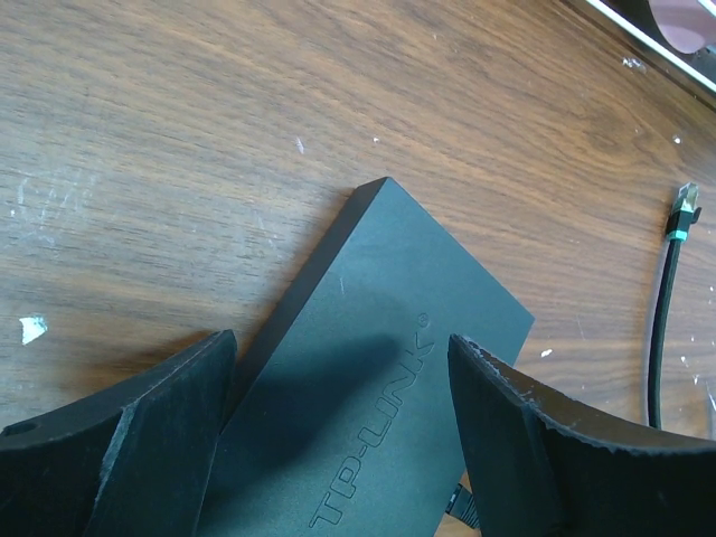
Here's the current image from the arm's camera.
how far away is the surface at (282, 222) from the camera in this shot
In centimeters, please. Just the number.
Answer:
16.8
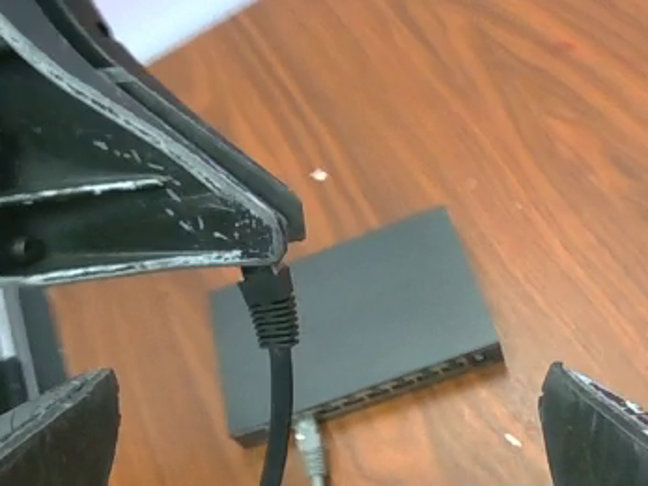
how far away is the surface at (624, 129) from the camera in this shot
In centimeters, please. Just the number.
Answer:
46.4
